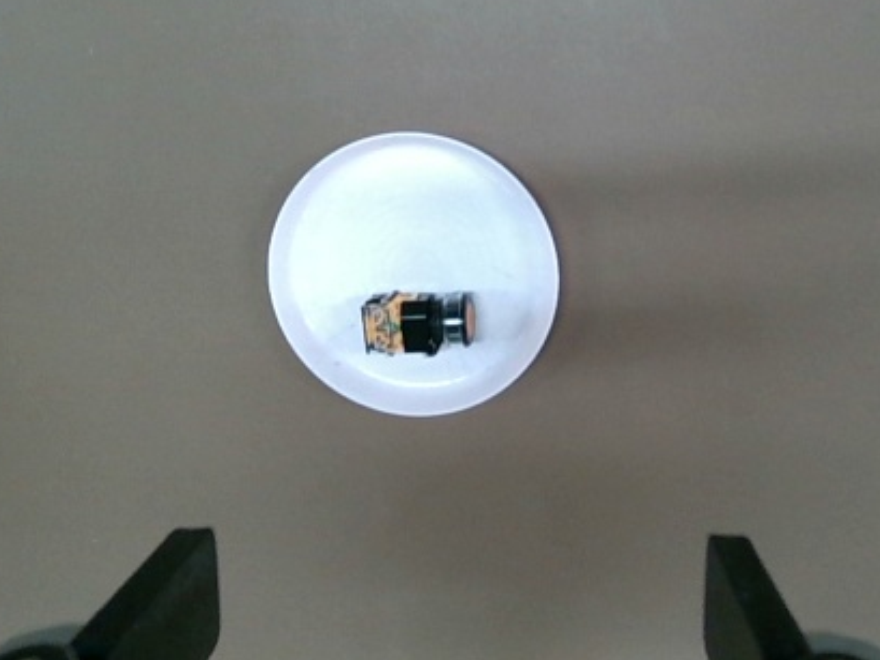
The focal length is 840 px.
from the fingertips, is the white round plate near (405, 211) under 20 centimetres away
no
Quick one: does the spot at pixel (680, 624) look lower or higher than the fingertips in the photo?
lower
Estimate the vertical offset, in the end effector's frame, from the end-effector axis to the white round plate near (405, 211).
up by 4.3 centimetres
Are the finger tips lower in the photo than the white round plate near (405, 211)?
yes
